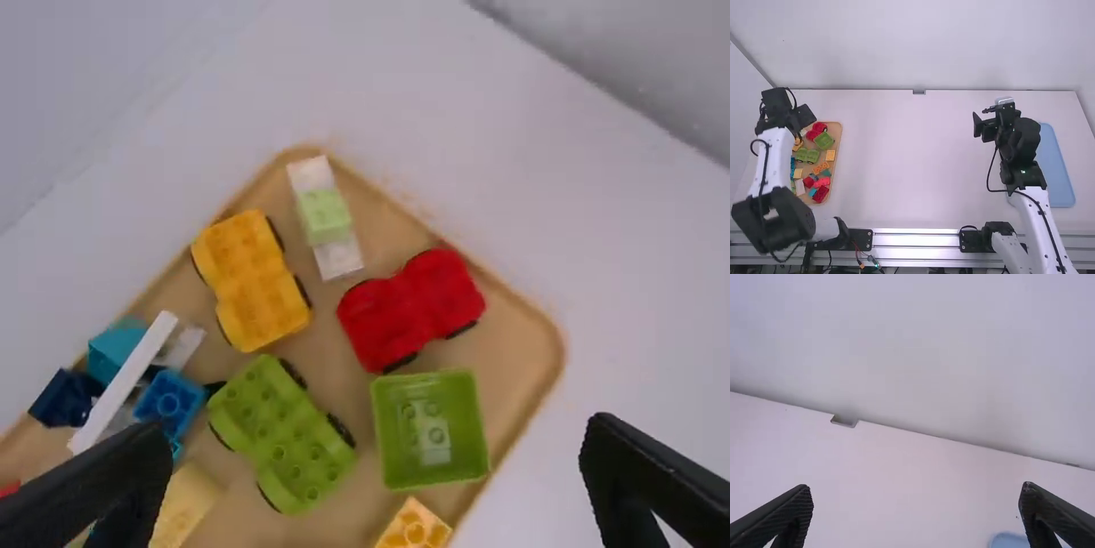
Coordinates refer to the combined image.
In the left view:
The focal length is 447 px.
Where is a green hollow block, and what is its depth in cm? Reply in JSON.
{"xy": [430, 429], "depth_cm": 27.9}
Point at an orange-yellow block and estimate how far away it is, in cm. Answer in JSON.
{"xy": [413, 529], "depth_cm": 27.2}
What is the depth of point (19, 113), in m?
0.330
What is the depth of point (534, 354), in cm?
32.4
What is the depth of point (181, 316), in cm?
32.9
